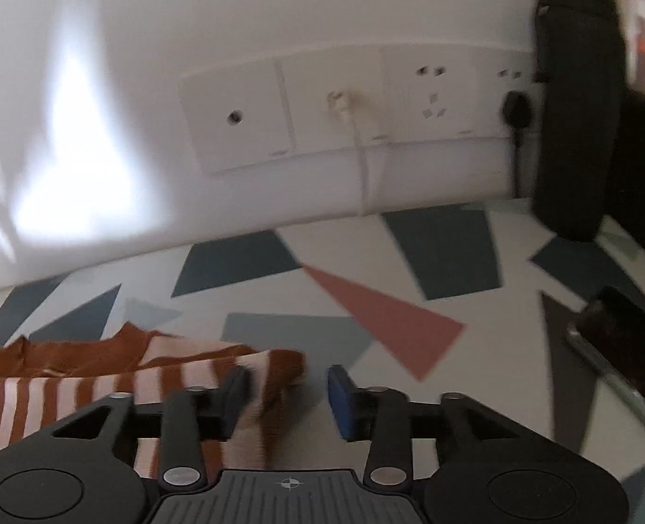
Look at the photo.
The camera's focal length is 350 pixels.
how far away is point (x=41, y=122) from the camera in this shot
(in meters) That's 0.250 m.
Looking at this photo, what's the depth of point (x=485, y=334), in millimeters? Close to 207 mm.
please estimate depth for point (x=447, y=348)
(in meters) It's about 0.205 m away.
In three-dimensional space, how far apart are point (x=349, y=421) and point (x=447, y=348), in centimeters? I'd say 13.3 cm.
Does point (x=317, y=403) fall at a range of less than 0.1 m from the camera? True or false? false
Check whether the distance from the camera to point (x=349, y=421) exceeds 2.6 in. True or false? true
